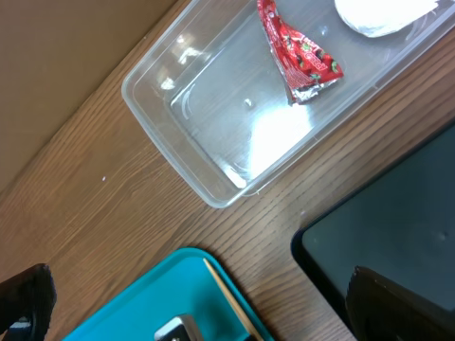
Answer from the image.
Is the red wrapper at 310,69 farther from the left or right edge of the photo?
Left
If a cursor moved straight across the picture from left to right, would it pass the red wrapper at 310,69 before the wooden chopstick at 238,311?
No
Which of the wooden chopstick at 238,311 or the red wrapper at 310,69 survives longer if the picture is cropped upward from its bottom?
The red wrapper
